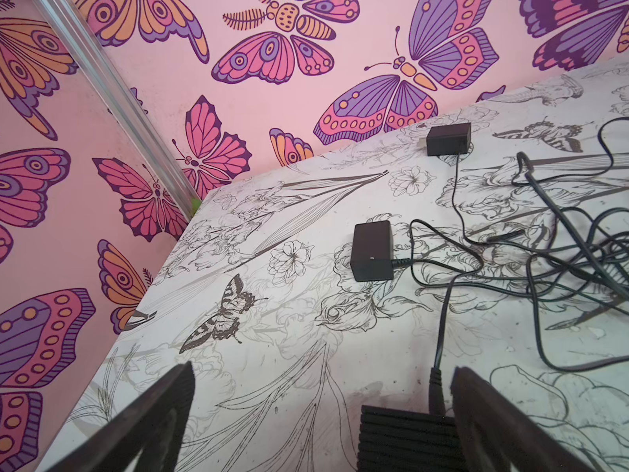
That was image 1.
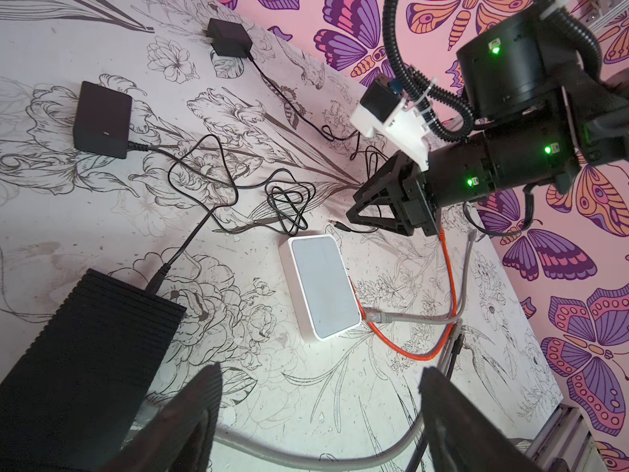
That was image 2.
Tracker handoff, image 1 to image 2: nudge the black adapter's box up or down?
up

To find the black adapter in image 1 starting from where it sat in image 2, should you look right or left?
right

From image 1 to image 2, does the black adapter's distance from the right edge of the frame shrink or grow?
grow

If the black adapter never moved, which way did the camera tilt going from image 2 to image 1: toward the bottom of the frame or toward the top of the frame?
toward the top of the frame

